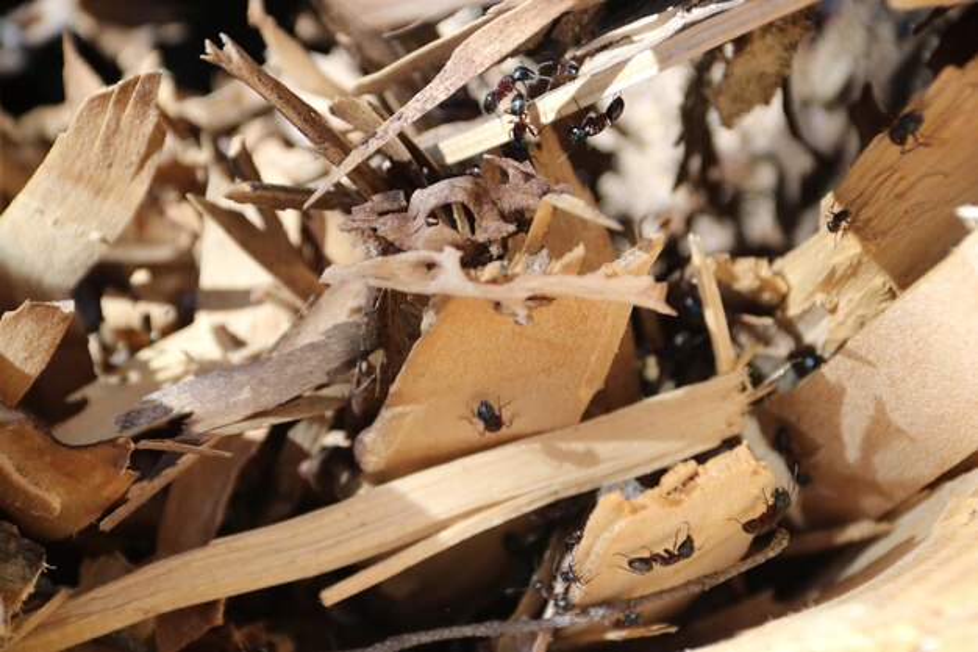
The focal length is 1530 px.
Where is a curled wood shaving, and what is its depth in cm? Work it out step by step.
Position in the image: (505, 294)
Opposite edges: (324, 272), (664, 291)
Size in the image = √((664 − 324)² + (291 − 272)²) = 341 px
True size ≈ 2.6 cm
Distance from the camera = focal length × true size / size in the image = 1530 × 2.6 / 341 = 11.7 cm
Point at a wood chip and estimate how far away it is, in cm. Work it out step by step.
Position in the image: (247, 385)
Opposite edges: (119, 429), (356, 347)
Size in the image = √((356 − 119)² + (429 − 347)²) = 251 px
True size ≈ 2.1 cm
Distance from the camera = focal length × true size / size in the image = 1530 × 2.1 / 251 = 12.8 cm
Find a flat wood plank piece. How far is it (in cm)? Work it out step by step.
Position in the image: (496, 376)
Opposite edges: (355, 451), (655, 254)
Size in the image = √((655 − 355)² + (451 − 254)²) = 359 px
True size ≈ 3.1 cm
Distance from the camera = focal length × true size / size in the image = 1530 × 3.1 / 359 = 13.2 cm
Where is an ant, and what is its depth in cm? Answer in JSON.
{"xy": [663, 555], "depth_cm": 12.9}
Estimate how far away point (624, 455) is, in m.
0.134
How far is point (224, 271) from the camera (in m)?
0.157
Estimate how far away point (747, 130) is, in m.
0.146
